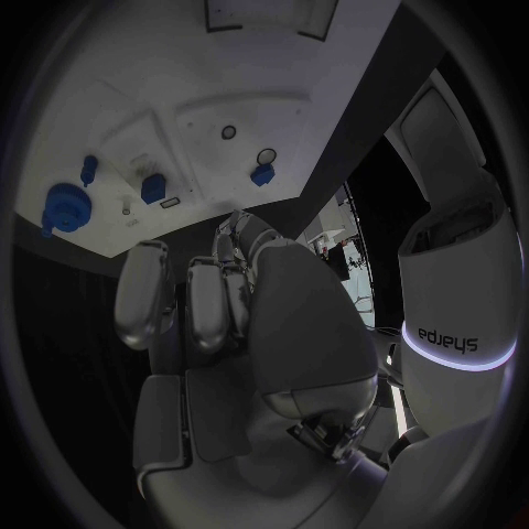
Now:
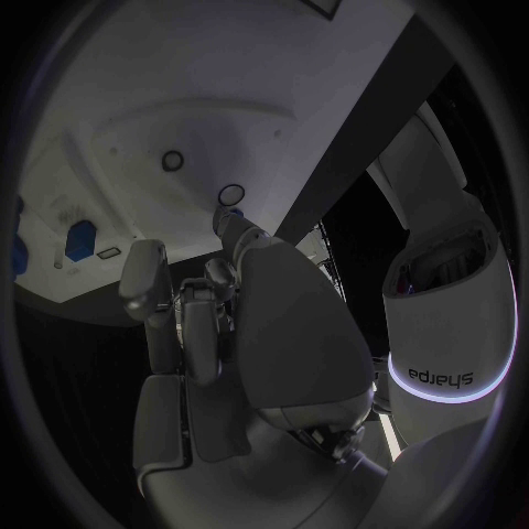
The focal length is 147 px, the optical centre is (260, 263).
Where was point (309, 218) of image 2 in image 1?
[331, 181]
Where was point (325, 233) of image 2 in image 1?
[353, 204]
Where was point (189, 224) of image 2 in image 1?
[234, 179]
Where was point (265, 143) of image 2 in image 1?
[290, 119]
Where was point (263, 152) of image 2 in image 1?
[289, 125]
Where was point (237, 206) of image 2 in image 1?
[271, 164]
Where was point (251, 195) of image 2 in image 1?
[281, 156]
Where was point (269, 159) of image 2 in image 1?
[294, 130]
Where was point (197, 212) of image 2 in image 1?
[241, 170]
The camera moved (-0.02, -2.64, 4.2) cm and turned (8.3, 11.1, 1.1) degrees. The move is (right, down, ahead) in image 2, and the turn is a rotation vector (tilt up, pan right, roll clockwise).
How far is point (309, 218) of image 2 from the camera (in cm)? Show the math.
Match in image 1: (331, 181)
Lens distortion: too large to triangulate
Estimated depth ~ 22.6 cm
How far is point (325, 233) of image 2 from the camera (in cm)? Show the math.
Match in image 1: (353, 204)
Lens distortion: too large to triangulate
Estimated depth ~ 98.4 cm
